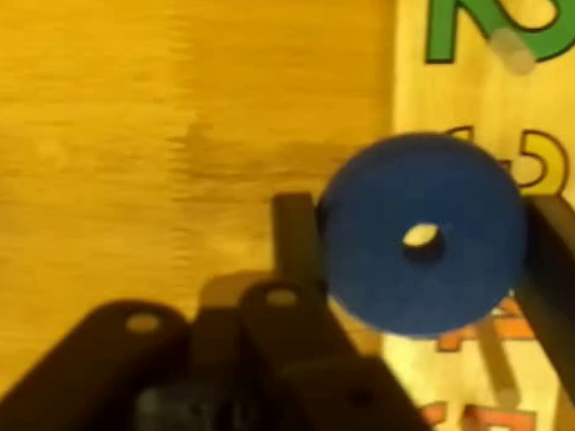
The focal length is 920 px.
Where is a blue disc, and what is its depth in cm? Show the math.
Position in the image: (421, 287)
Endpoints: (414, 133), (433, 335)
Size in pixels = sqrt((433 - 414)^2 + (335 - 133)^2) = 203 px
True size ≈ 3.7 cm
Distance = focal length * true size / size in pixels = 920 * 3.7 / 203 = 16.8 cm
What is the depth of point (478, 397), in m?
0.288
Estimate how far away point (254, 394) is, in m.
0.117
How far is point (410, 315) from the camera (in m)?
0.166
